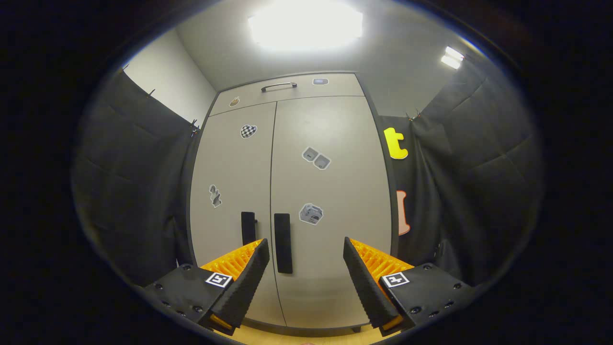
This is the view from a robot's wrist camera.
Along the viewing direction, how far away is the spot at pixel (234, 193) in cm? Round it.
34 centimeters.
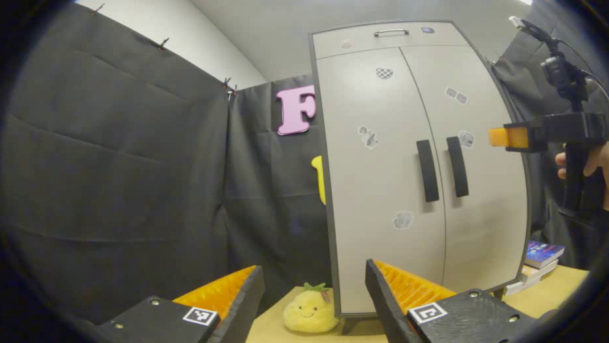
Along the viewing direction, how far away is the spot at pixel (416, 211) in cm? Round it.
43 centimeters.
